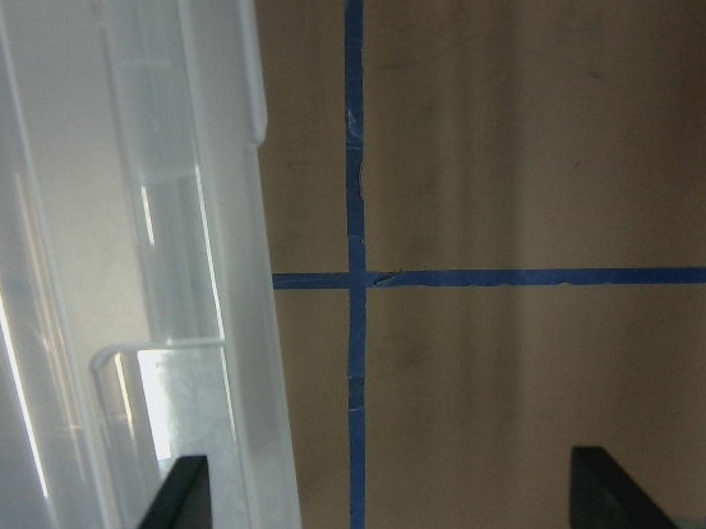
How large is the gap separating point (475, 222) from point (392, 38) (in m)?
0.110

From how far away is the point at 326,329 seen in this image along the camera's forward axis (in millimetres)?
354

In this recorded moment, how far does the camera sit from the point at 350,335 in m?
0.356

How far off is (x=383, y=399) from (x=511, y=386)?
79 millimetres

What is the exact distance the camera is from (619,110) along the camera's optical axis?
0.323m

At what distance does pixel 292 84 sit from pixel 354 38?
0.040m

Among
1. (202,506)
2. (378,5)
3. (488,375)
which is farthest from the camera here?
(488,375)

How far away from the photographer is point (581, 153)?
0.329m

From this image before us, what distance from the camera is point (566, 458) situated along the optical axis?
1.258 feet

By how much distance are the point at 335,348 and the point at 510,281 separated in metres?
0.110

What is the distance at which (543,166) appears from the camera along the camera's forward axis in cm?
33.0

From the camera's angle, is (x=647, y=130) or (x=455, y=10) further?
(x=647, y=130)

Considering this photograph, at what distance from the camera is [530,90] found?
319mm

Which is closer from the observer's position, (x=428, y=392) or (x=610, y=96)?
(x=610, y=96)

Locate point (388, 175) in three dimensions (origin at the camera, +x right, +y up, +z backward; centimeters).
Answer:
(2.0, 4.9, -32.9)

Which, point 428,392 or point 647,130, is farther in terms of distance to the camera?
point 428,392

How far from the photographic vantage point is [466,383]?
36.7 cm

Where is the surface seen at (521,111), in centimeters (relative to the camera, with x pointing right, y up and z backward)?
(9.1, 8.3, -32.1)

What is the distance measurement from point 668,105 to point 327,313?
221 mm

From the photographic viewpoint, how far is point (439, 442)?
0.378 metres

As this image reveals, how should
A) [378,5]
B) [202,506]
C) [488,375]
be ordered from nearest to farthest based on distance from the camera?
[202,506] < [378,5] < [488,375]

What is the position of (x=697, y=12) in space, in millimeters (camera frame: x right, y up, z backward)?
(181, 132, -309)

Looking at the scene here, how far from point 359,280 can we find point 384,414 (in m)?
0.089
